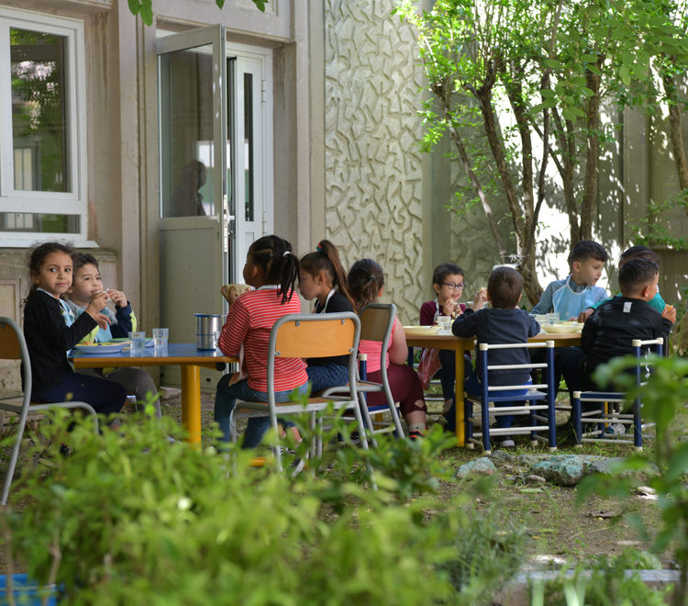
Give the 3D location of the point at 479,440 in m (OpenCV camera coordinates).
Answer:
(0.73, 0.74, 4.32)

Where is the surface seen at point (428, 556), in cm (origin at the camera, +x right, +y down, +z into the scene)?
(9, 27, 86)

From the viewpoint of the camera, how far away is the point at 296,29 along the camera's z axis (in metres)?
6.67

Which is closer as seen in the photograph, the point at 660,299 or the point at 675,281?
the point at 660,299

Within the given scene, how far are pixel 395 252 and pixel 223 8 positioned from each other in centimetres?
261

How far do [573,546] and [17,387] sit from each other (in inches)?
164

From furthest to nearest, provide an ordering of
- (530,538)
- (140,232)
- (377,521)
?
(140,232)
(530,538)
(377,521)

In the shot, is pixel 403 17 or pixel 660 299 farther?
pixel 403 17

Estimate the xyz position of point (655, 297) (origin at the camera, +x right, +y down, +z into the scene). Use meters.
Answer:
(1.78, -0.03, 4.56)

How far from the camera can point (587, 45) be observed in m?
6.01

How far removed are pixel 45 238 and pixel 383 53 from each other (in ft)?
11.3

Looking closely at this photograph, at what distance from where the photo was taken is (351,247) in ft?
23.2

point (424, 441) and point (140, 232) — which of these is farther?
point (140, 232)

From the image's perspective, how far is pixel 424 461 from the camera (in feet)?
4.07

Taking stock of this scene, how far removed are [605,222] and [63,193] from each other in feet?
16.6

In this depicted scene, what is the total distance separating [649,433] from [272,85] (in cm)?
420

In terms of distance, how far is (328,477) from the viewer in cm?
311

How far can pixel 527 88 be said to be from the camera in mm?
7129

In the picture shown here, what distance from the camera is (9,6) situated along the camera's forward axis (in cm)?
545

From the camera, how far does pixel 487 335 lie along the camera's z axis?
4.03 meters

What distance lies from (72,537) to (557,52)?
6.27 m

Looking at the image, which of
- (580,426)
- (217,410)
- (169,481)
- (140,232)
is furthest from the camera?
(140,232)

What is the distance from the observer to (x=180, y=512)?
94cm
